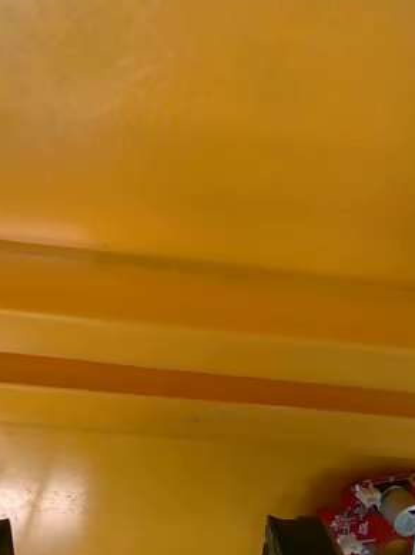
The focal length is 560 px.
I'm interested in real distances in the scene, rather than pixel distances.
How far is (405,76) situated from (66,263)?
150 millimetres

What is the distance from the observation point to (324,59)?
0.719ft

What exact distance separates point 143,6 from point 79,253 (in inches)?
3.83

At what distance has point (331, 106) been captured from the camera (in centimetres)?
22.5

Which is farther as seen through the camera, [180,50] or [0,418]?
[180,50]

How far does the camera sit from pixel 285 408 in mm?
186

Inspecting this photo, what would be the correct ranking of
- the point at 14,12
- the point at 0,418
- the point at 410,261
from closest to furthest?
the point at 0,418
the point at 14,12
the point at 410,261

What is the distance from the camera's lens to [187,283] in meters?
0.214

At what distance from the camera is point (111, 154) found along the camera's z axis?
0.718 ft

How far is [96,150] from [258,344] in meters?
0.101

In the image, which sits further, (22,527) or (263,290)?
(22,527)

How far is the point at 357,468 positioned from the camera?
274 mm

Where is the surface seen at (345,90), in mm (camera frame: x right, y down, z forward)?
(53, -73, 224)

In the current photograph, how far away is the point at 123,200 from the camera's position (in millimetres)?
225

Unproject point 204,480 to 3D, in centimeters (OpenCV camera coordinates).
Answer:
(-0.2, 9.5, 26.6)

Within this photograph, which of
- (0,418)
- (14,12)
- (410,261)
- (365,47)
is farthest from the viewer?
(410,261)

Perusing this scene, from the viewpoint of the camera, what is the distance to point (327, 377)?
0.184 metres

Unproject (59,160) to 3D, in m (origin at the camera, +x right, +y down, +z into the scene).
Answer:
(-0.059, -0.046, 0.217)

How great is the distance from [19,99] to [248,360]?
0.428ft

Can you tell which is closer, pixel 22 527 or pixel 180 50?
pixel 180 50

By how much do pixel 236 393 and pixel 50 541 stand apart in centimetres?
14.8

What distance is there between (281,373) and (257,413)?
16 millimetres

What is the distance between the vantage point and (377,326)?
20.0cm
